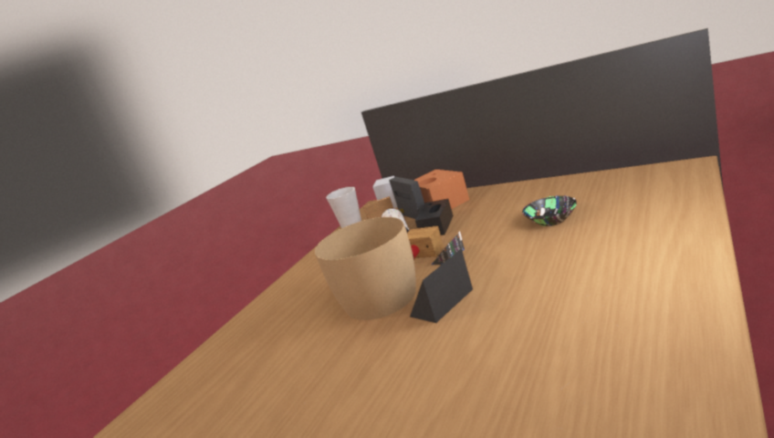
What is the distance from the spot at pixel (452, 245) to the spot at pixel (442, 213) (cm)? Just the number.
15.9

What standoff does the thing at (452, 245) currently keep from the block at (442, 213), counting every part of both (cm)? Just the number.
7.7

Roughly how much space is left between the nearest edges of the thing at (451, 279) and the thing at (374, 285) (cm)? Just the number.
3.1

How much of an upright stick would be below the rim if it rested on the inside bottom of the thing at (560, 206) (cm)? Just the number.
2.4

